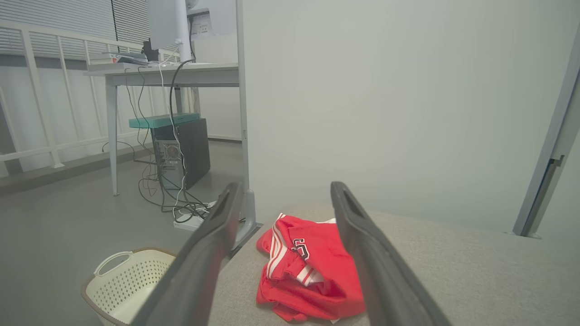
For this photo, is the garment at x=312, y=267 or pixel x=434, y=264 closer to the camera?
(A) the garment at x=312, y=267 (B) pixel x=434, y=264
A
Let me check the distance from pixel x=94, y=65 to the garment at x=312, y=267.
(A) 162.7 centimetres (B) 86.3 centimetres
A
Compute the depth of pixel x=444, y=100 in camera coordinates.
(A) 67.1 centimetres (B) 14.8 centimetres (C) 31.5 centimetres (D) 142.9 centimetres
A
Out of pixel x=261, y=98 and pixel x=134, y=209, which one is the farther away?
(A) pixel x=134, y=209 (B) pixel x=261, y=98
A
Taking pixel x=403, y=170 as the closer one, how much farther is pixel x=72, y=169?
(A) 63.2 centimetres (B) 113.5 centimetres (C) 35.2 centimetres
B
how far away is pixel x=94, y=65 from the camera in this shot
(A) 120.2 centimetres (B) 263.7 centimetres (C) 1269.9 centimetres (D) 578.7 centimetres
A
